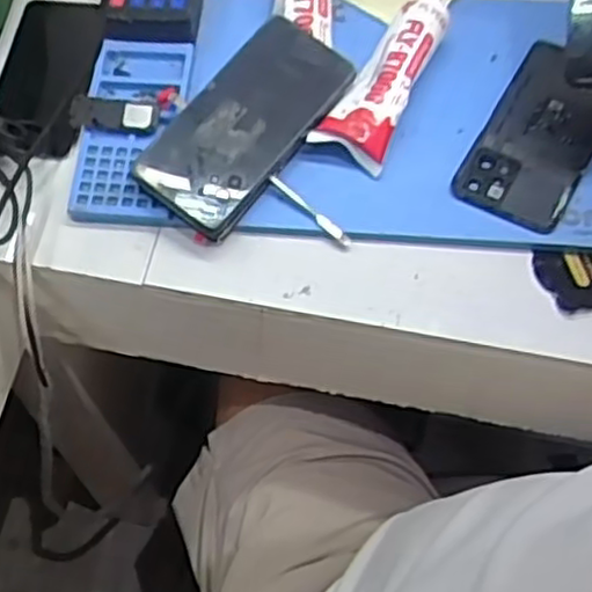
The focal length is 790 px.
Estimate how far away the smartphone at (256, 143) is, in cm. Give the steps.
Edge pixels: (315, 38), (170, 213)
Physical size parallel to the image plane ≈ 15.5 cm
Size in pixels = √((315 - 170)² + (213 - 38)²) = 227 px
Depth = focal length · physical size / size in pixels = 790 · 15.5 / 227 = 53.9 cm
